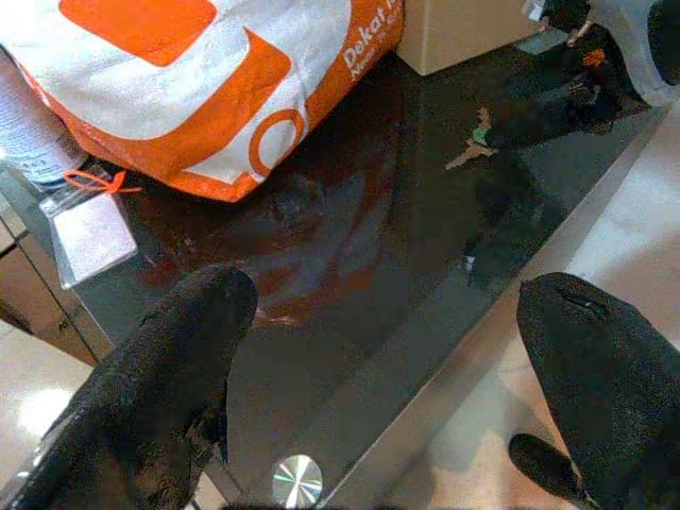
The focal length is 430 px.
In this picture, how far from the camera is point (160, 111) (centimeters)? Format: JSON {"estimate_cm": 26.6}
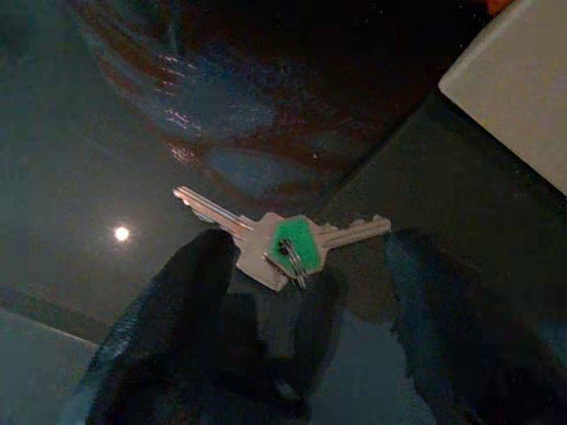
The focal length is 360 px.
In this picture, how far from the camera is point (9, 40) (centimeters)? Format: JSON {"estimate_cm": 14.1}
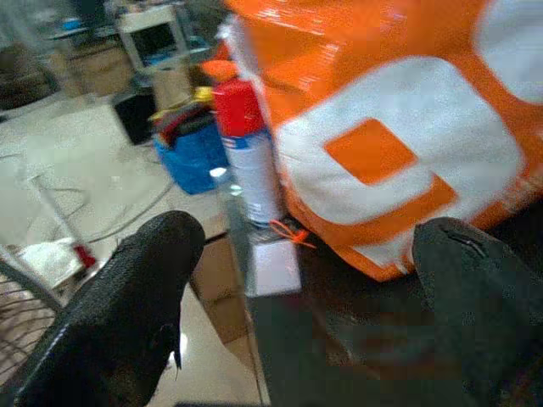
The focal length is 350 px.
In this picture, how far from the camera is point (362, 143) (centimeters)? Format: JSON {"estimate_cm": 27.3}
